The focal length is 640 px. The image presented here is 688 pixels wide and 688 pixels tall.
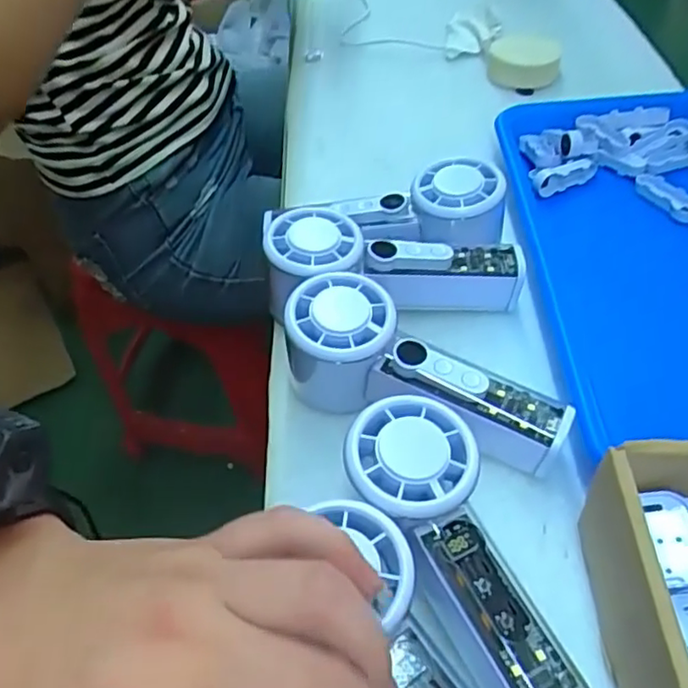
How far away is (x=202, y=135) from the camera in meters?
0.739

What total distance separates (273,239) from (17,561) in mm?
214

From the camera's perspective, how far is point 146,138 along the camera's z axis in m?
0.690

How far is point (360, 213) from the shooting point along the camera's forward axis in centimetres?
40.0

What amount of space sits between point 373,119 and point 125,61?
27.6 cm

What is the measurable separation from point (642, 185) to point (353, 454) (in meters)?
0.320

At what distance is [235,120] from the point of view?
0.839m

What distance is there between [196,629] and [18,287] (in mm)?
1704

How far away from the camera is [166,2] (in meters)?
0.700

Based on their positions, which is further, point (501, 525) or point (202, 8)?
point (202, 8)

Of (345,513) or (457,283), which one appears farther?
(457,283)

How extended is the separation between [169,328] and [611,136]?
2.124 ft

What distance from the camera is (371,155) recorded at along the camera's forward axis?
0.803 meters

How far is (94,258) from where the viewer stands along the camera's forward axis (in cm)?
76.1

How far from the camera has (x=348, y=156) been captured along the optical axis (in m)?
0.803

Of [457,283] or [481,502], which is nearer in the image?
[481,502]

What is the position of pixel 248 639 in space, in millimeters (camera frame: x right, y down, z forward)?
(-28, 88, 190)

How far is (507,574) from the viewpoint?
10.17 inches

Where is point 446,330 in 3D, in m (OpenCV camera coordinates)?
(0.066, -0.009, 0.406)

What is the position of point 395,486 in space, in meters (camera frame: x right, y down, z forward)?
(0.021, 0.059, 0.265)

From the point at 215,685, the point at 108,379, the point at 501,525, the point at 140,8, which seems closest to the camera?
the point at 215,685

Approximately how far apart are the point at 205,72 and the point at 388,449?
59.9cm

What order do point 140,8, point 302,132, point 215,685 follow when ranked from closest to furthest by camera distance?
point 215,685
point 140,8
point 302,132
